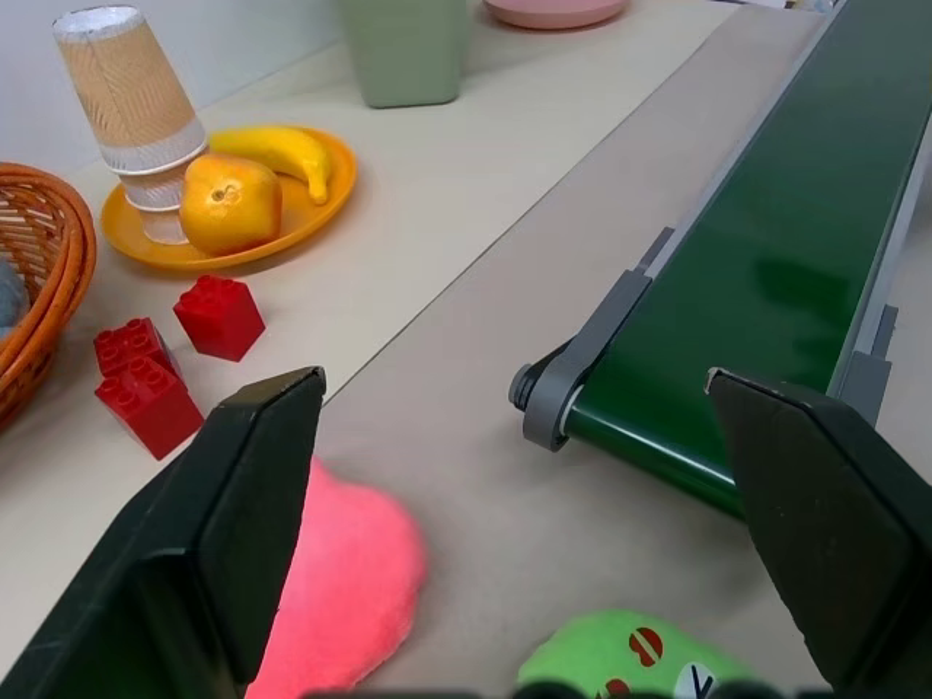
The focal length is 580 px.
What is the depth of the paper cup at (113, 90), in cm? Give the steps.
Real span ≈ 5.8 cm
Edge pixels: (82, 103), (171, 67)
Apparent span = √((171 - 82)² + (103 - 67)²) = 96 px
Depth = focal length · real span / apparent span = 580 · 5.8 / 96 = 35.0 cm
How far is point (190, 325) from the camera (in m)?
0.322
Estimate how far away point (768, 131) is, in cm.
33.5
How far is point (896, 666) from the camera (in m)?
0.062
